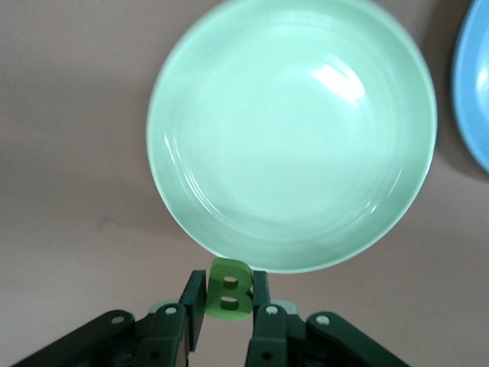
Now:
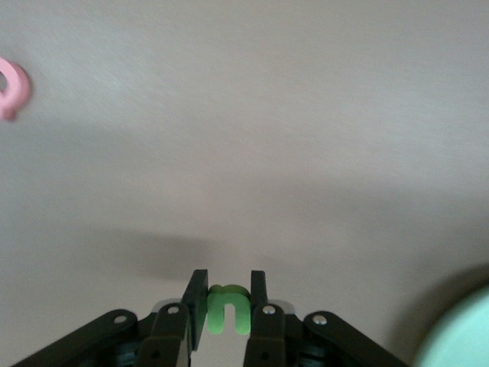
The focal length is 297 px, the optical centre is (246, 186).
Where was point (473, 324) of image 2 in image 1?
[230, 72]
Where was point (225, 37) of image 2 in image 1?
out of view
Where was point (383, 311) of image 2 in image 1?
[138, 52]
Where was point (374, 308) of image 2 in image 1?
[128, 47]
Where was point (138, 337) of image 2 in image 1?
on the gripper
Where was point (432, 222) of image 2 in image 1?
out of view
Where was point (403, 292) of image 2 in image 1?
[159, 30]
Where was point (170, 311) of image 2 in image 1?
on the gripper
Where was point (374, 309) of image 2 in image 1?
[129, 48]
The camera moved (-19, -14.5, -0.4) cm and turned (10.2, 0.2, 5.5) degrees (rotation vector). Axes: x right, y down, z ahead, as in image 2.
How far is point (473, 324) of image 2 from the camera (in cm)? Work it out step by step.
In image 1: (230, 72)
Lens distortion: small
Without the rotation = (230, 72) rotated by (-10.2, -0.2, -5.5) degrees = (222, 131)
Disparity in x = 222 - 473 = -251 px
Pixels from centre = 222 - 246 = -24 px
Depth = (focal length * move right - pixels from centre * move ahead) / disparity = (297 * (-19) - (-24) * (-0.4)) / (-251) = (-5643 - 9.6) / (-251) = -5652.6 / (-251) = 22.5 cm
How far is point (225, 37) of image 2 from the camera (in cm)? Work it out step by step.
In image 1: out of view, so can't triangulate
Depth by eye: about 19.3 cm
